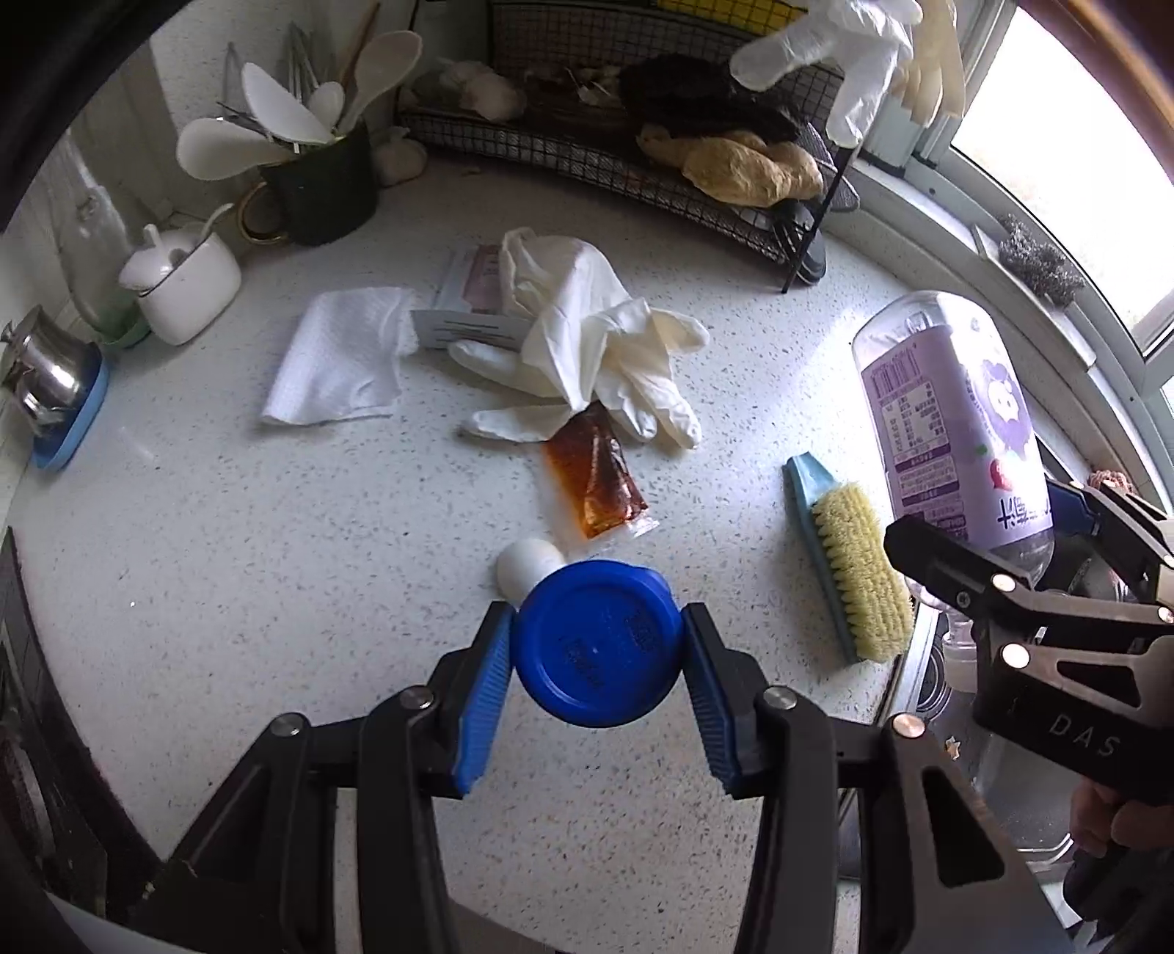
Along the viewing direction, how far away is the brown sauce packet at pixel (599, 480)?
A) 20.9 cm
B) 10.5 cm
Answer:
A
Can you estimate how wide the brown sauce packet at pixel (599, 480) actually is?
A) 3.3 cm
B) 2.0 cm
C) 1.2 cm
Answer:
A
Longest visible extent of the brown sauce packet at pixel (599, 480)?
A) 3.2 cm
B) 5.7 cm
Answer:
B
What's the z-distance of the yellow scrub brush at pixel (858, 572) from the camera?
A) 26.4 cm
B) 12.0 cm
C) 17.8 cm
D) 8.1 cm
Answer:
C
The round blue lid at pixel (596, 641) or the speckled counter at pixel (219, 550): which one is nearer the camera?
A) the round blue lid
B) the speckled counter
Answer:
A
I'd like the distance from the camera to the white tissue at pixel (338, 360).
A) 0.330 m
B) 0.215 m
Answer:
B
